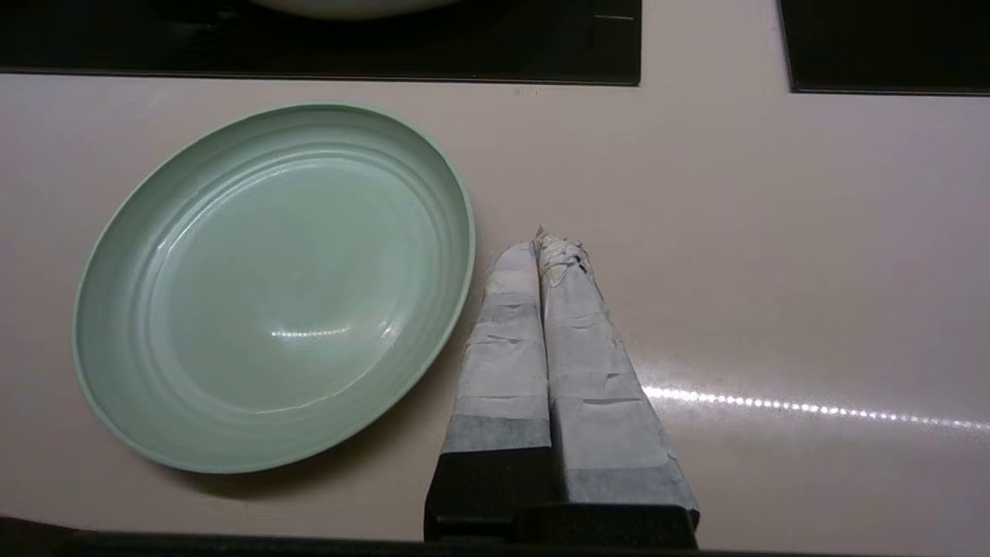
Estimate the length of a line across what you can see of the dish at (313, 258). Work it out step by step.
Real size ≈ 19.3 cm
Endpoints: (100, 418), (445, 160)
Apparent size = sqrt((445 - 100)^2 + (418 - 160)^2) = 431 px
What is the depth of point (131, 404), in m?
0.228
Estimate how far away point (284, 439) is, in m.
0.221
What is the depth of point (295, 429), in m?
0.225
